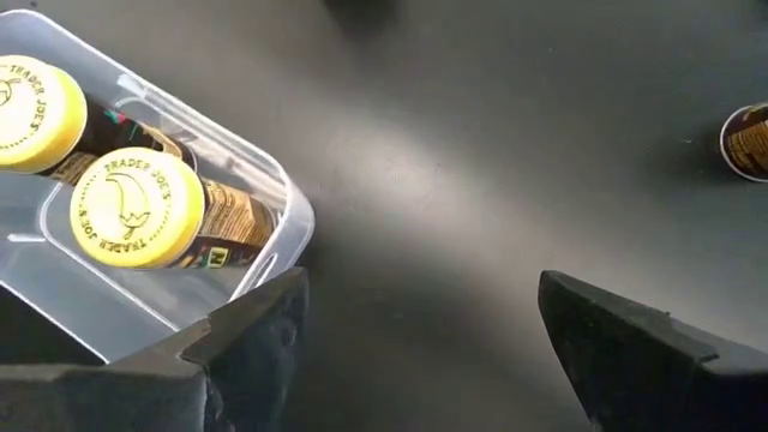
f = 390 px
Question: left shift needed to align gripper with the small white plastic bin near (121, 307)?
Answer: Yes

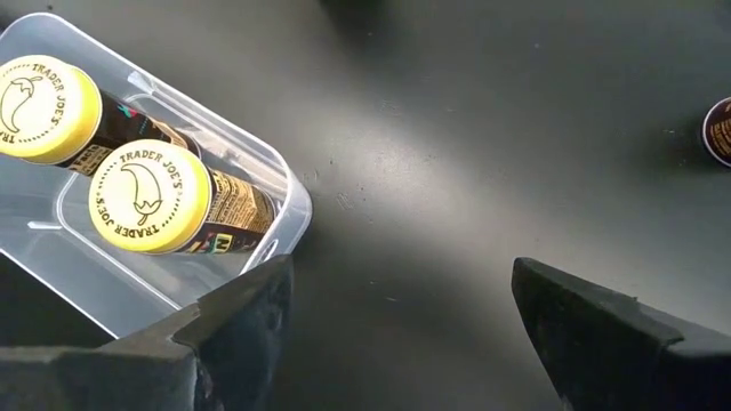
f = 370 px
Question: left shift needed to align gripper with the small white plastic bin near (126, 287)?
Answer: Yes

